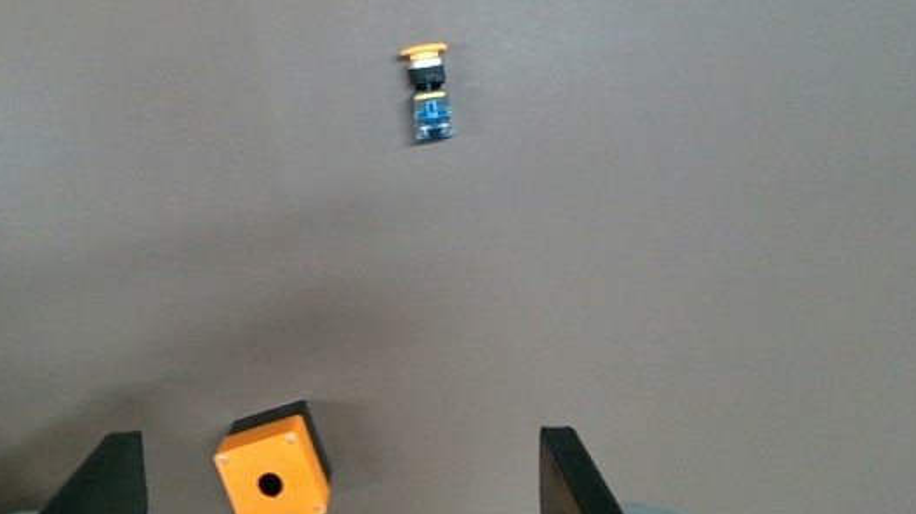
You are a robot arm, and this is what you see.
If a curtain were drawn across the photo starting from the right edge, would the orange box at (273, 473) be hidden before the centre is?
No

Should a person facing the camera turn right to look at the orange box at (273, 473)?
Yes

